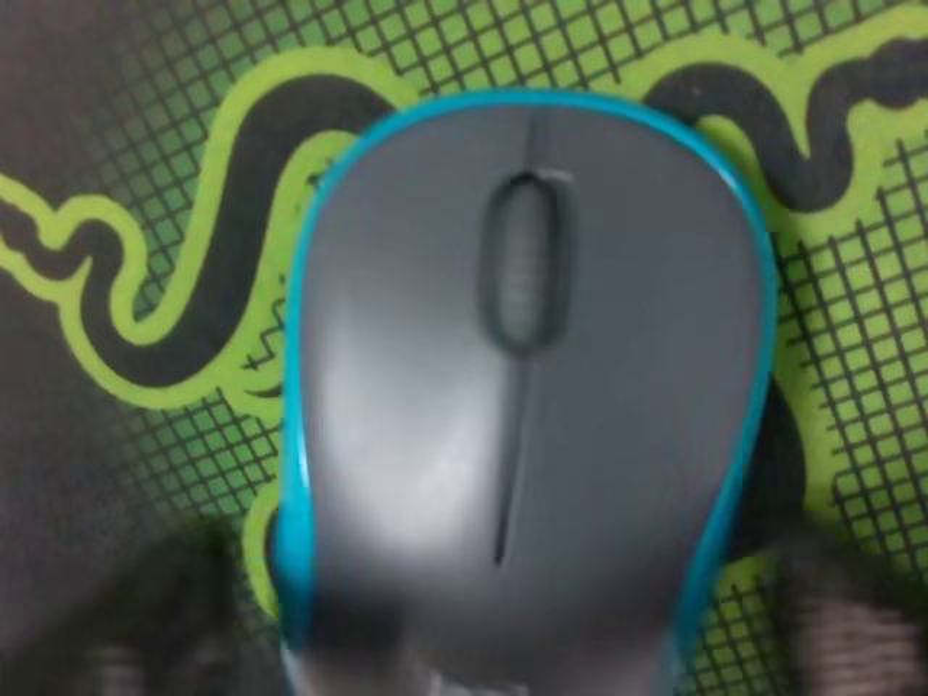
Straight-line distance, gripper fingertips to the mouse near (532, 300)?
Approx. 44 mm.

